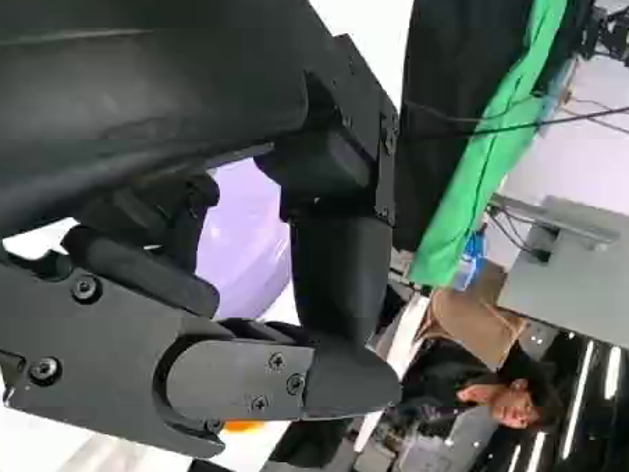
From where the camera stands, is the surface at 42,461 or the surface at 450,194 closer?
Of the surface at 42,461 and the surface at 450,194, the lower depth value goes to the surface at 42,461.
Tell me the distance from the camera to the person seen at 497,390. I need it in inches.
The range from the camera to the person seen at 497,390 is 70.0in.
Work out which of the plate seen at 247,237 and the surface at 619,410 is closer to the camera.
Between the plate seen at 247,237 and the surface at 619,410, the one more in the foreground is the plate seen at 247,237.
